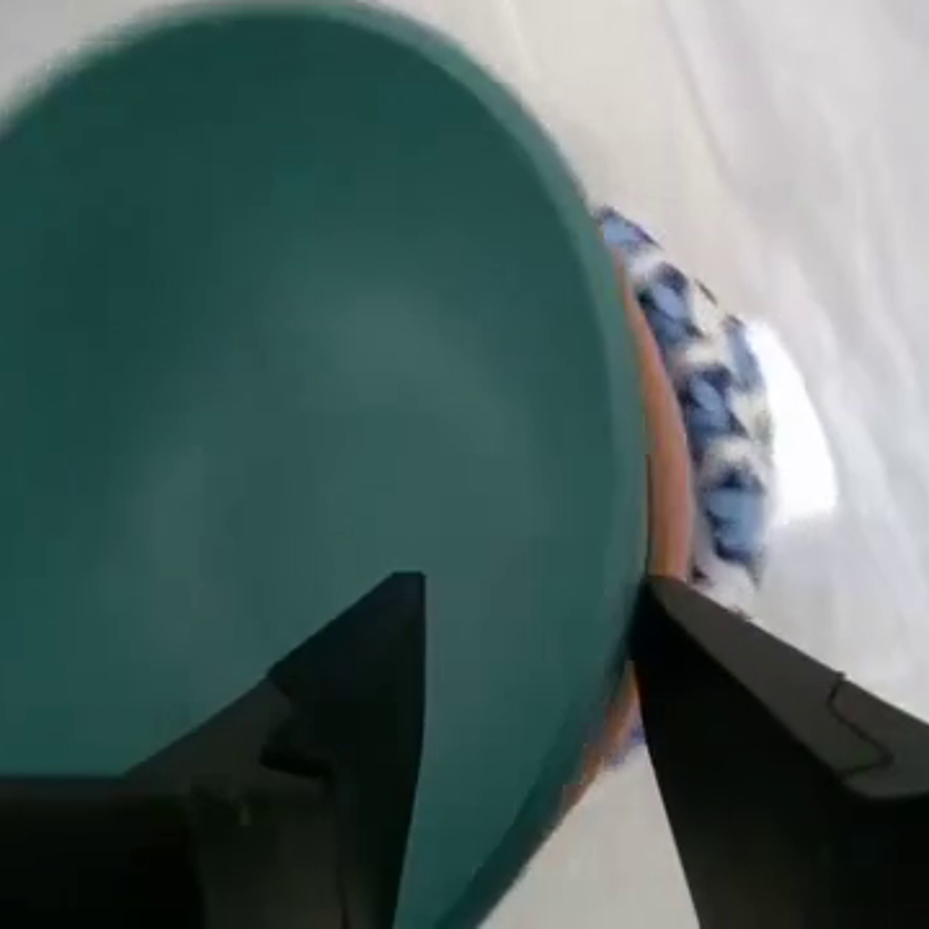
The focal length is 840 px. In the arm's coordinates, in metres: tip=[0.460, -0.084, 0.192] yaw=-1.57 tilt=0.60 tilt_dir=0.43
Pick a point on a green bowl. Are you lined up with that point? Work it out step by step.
Green bowl: pixel (236, 385)
Going straight down, the gripper lands at: (617, 617)
Gap right in the picture ≈ -0.069 m
Gap up in the picture ≈ 0.048 m
Picture right, in the arm's axes = (cos(yaw), sin(yaw)) = (cos(-1.57), sin(-1.57)) = (0.001, -1.000)
Picture up, in the arm's axes = (-sin(yaw), cos(yaw)) = (1.000, 0.001)
Move = gap right · picture right + gap up · picture up = -0.069 · (0.001, -1.000) + 0.048 · (1.000, 0.001) = (0.048, 0.069) m
New position = tip + move = (0.460, -0.084) + (0.048, 0.069) = (0.508, -0.015) m
Length of the move = √(0.048² + 0.069²) = 0.084 m
Lined up (within 0.02 m)? 0.084 ≥ 0.02, so no
